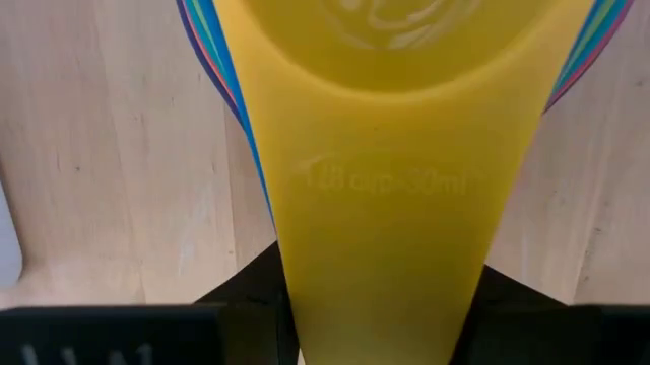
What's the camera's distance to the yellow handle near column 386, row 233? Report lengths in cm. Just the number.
5.8
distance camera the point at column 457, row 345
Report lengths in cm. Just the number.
6.9
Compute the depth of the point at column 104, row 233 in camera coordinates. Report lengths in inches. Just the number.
5.4
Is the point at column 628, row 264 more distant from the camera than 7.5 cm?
Yes
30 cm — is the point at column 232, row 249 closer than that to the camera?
Yes
